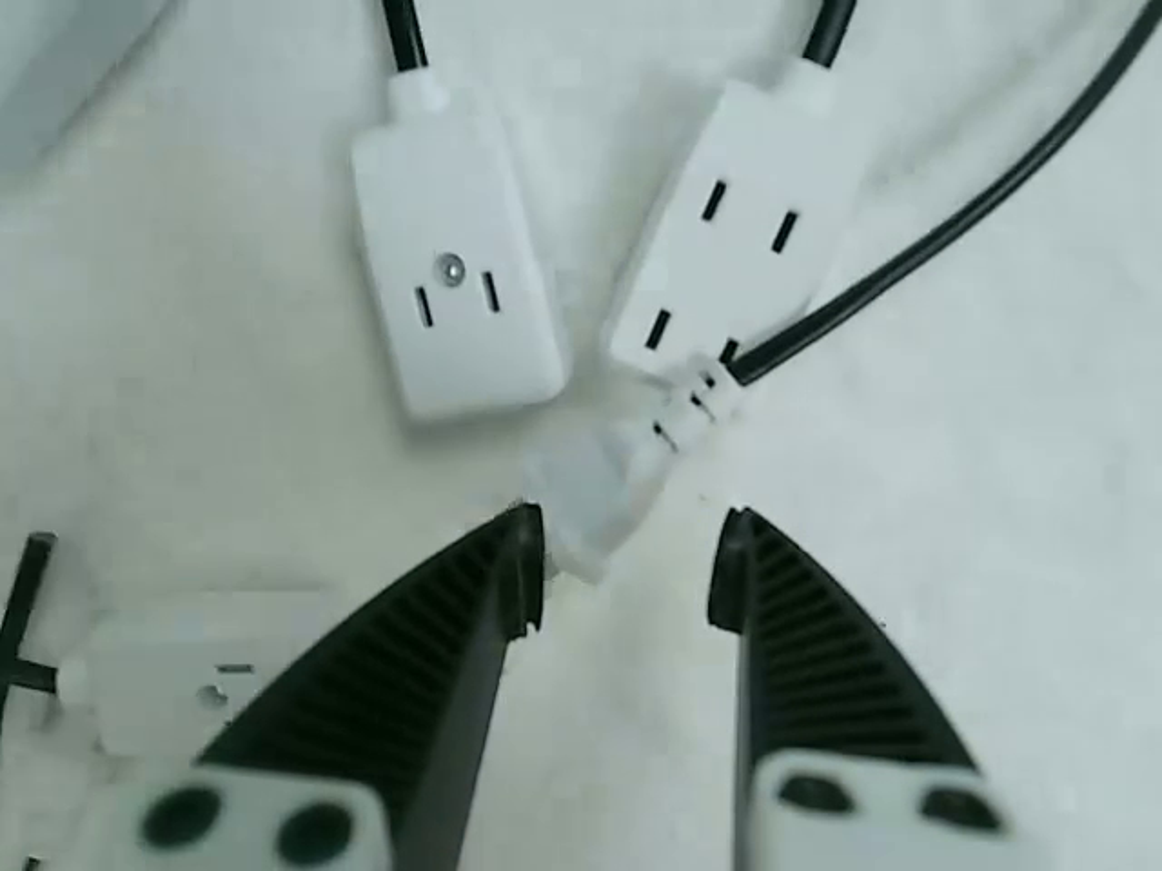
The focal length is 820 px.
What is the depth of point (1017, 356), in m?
0.152
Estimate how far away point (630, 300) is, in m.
0.140
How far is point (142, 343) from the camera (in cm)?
17.4
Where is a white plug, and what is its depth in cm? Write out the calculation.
Location: (474, 327)
Edges: (404, 73), (496, 409)
Span in the image = √((496 - 404)² + (409 - 73)²) = 348 px
Physical span ≈ 6.0 cm
Depth = focal length × physical span / span in the image = 820 × 6.0 / 348 = 14.1 cm
